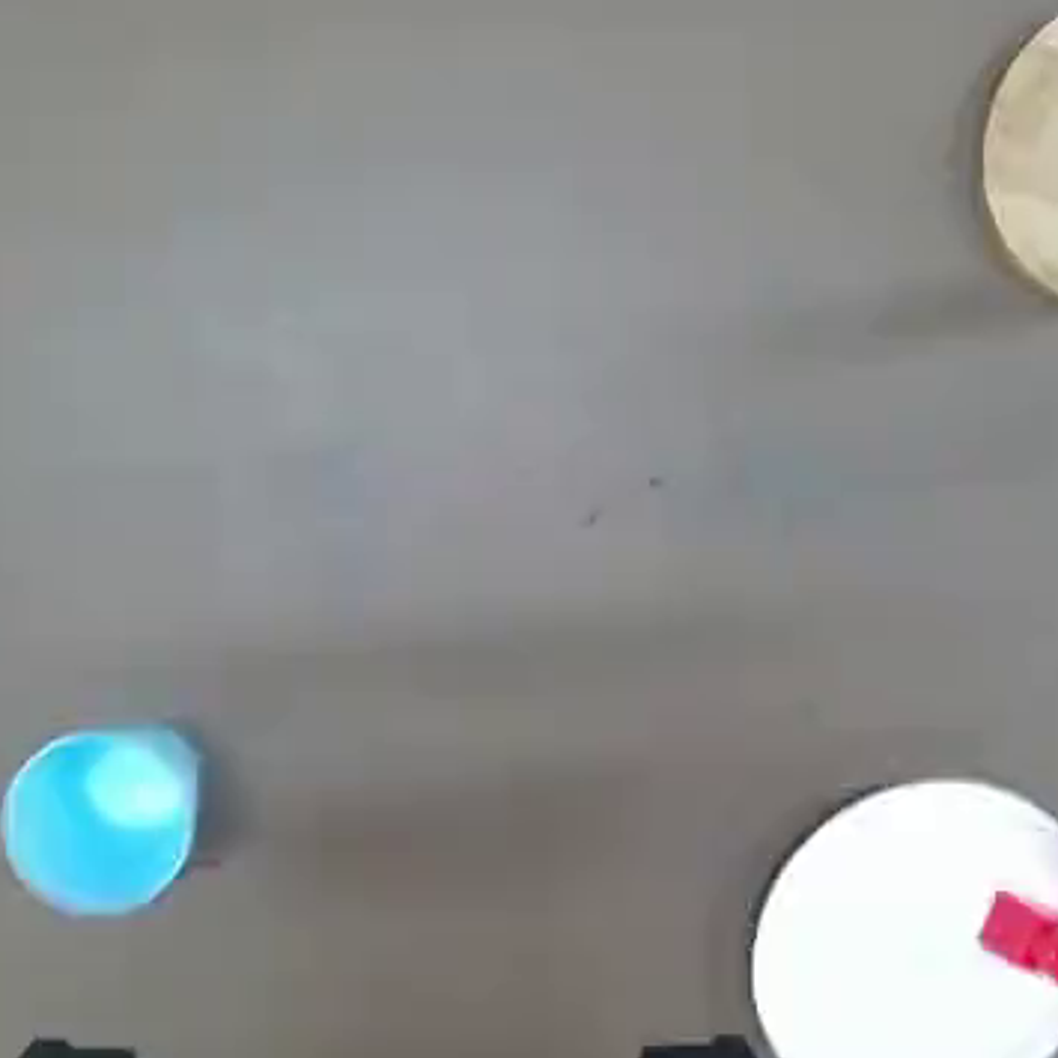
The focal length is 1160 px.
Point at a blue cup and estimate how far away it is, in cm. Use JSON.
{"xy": [105, 806], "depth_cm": 52.8}
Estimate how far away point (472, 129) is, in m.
0.506
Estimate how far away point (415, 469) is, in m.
0.533
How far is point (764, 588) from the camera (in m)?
0.556
